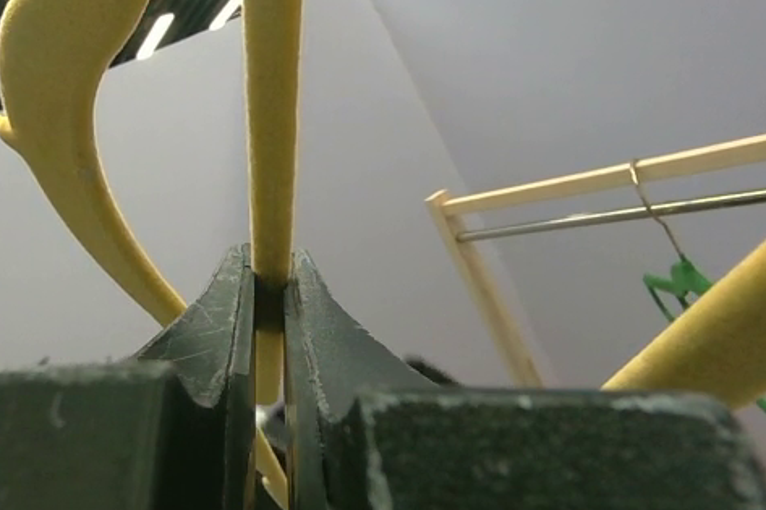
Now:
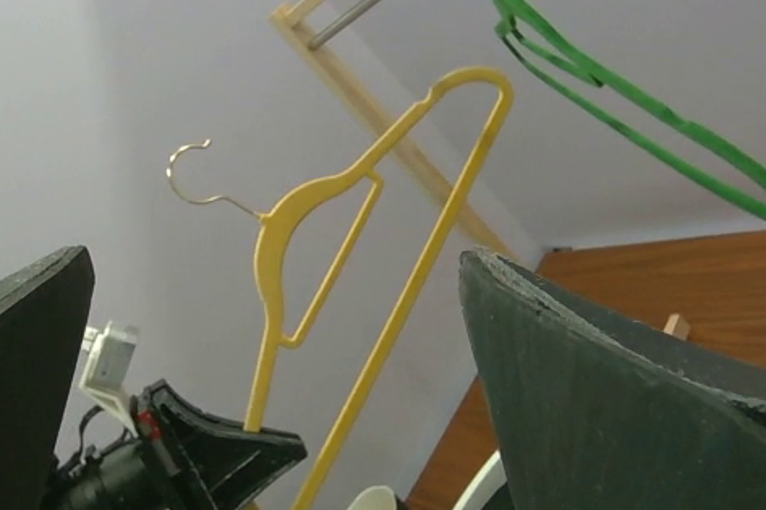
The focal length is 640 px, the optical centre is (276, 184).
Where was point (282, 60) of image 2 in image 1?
[399, 211]
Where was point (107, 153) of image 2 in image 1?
[218, 255]
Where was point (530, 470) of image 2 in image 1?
on the gripper
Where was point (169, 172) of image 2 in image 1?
hidden
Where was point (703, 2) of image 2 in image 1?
out of view
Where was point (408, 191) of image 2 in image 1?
[483, 370]
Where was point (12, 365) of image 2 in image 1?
on the gripper
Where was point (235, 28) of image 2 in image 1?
[364, 169]
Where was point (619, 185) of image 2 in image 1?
hidden
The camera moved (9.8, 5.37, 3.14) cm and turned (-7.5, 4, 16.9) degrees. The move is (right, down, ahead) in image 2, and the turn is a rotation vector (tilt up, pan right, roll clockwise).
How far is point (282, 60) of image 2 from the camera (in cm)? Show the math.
Match in image 1: (399, 211)
Lens distortion: small
Corrected for the turn = (399, 211) rotated by (7.5, -4, -16.9) degrees = (345, 98)
Shift in x = 345 − 282 = 63 px
Pixels from centre = 345 − 276 = 69 px
Depth = (focal length × move right − pixels from centre × move ahead) ÷ shift = (640 × 9.8 − 69 × 3.14) ÷ 63 = (6272 − 216.66) ÷ 63 = 6055.34 ÷ 63 = 96.1 cm
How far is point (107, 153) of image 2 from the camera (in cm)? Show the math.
Match in image 1: (218, 255)
Lens distortion: small
Corrected for the turn = (218, 255) rotated by (7.5, -4, -16.9) degrees = (185, 193)
Shift in x = 185 − 107 = 78 px
Pixels from centre = 185 − 276 = -91 px
Depth = (focal length × move right − pixels from centre × move ahead) ÷ shift = (640 × 9.8 − (-91) × 3.14) ÷ 78 = (6272 − (-285.74)) ÷ 78 = 6557.74 ÷ 78 = 84.1 cm
